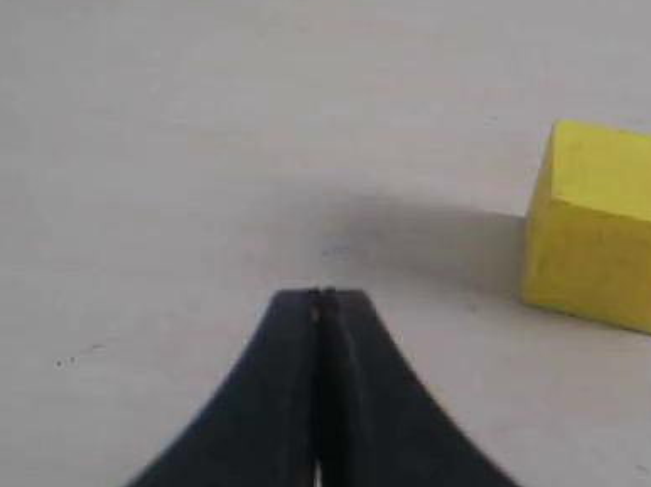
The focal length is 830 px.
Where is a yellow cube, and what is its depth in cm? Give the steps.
Pixel: (616, 226)
Opposite edges: (595, 319), (640, 134)
Span in pixels = sqrt((640 - 595)^2 + (319 - 134)^2) = 190 px
Actual span ≈ 8.2 cm
Depth = focal length * actual span / span in pixels = 830 * 8.2 / 190 = 35.8 cm
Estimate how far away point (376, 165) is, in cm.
43.6
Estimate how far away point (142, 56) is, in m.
0.51
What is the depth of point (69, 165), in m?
0.42
